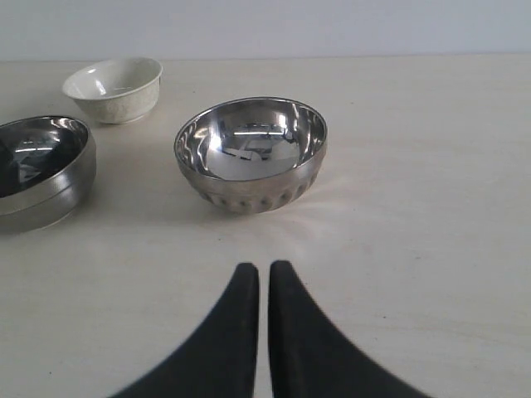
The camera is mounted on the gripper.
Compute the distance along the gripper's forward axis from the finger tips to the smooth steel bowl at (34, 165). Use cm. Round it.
30
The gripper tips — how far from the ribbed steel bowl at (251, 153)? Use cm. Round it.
27
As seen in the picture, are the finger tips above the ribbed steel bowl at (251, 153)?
no
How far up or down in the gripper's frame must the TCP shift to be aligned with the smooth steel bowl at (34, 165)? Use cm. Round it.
down: 6
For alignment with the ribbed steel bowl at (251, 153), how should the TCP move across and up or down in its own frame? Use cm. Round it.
left: 1 and down: 4
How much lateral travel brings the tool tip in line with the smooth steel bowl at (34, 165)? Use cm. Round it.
left: 23
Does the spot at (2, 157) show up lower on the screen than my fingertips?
no
